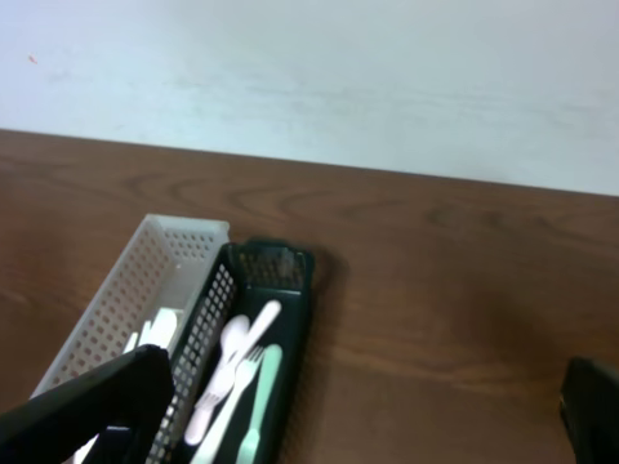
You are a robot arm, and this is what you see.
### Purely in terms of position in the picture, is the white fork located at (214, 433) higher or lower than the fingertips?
In the picture, the white fork located at (214, 433) appears lower than the fingertips.

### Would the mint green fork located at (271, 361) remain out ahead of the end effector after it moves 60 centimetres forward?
No.

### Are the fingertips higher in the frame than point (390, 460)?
Yes.

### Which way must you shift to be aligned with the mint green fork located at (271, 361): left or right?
Hmm, left.

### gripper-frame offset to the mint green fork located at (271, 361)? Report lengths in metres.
Move 0.115 metres left, 0.286 metres down and 0.325 metres forward.

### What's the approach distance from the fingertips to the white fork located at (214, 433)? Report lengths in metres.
Looks like 0.255 metres.

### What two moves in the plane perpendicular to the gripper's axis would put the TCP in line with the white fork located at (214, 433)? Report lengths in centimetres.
In the gripper frame, pointing the fingers straight at the white fork located at (214, 433) calls for a shift of 16.8 centimetres left and 32.9 centimetres down.

